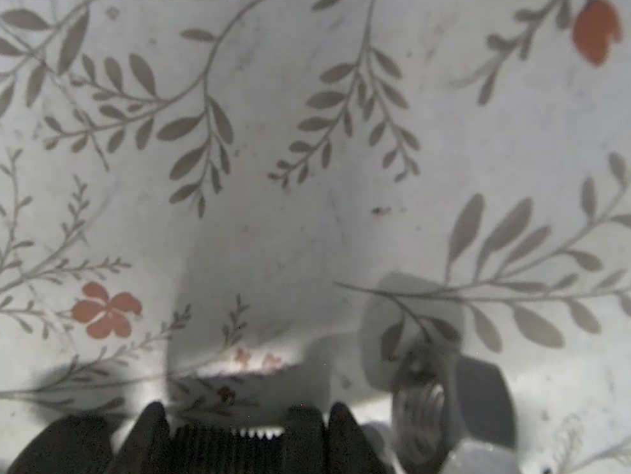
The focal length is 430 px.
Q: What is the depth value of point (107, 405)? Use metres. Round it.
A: 0.10 m
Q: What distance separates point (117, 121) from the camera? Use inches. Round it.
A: 3 in
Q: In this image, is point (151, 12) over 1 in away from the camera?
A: yes
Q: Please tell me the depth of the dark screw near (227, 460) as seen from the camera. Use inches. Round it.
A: 4 in
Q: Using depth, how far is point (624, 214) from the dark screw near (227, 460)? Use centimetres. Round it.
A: 9 cm
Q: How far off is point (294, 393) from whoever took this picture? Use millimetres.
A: 105 mm
